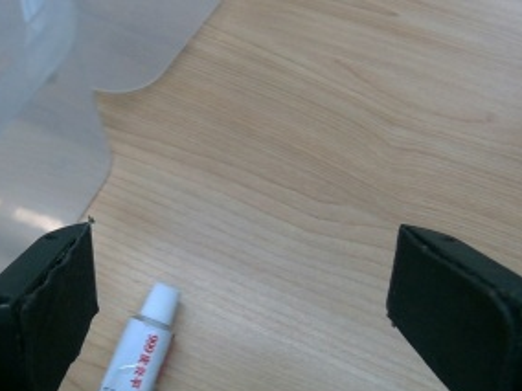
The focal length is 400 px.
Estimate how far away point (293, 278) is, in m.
0.197
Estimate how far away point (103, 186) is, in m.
0.217
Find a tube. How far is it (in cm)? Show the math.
Position in the image: (131, 377)
Endpoints: (113, 359), (155, 378)
Size in pixels = sqrt((155 - 113)**2 + (378 - 359)**2) = 46 px
Physical size ~ 1.9 cm
Depth = focal length * physical size / size in pixels = 400 * 1.9 / 46 = 16.5 cm
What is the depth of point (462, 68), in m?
0.253
